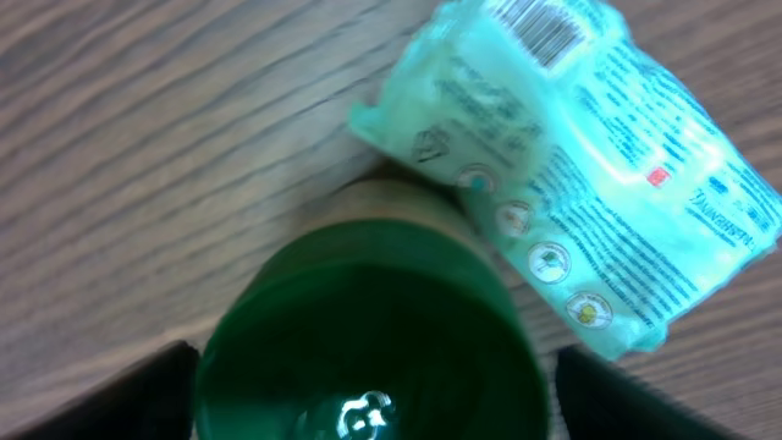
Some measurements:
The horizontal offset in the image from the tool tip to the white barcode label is 44 mm to the right.
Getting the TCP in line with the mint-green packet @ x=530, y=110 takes 41 mm to the right and 52 mm up.
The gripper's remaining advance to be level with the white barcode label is 51 mm.
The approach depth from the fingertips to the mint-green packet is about 43 mm.
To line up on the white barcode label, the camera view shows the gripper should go up.
